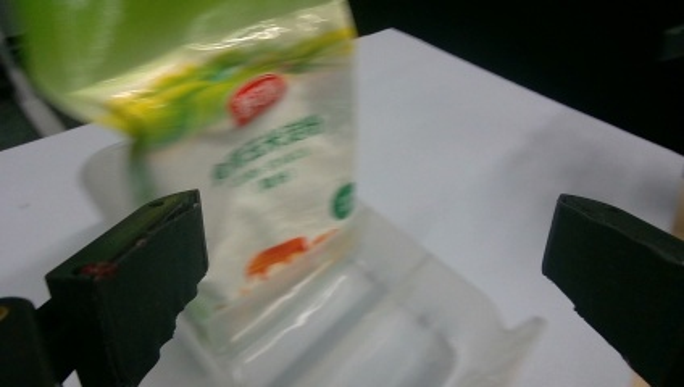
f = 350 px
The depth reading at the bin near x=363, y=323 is 0.246 m.
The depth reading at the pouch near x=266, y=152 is 0.179 m.
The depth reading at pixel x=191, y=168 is 0.146 m.
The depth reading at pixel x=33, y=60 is 0.107 m.
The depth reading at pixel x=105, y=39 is 0.115 m.
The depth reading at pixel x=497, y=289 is 0.281 m.
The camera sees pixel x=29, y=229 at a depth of 0.266 m.
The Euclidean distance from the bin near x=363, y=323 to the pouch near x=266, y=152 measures 0.141 m.
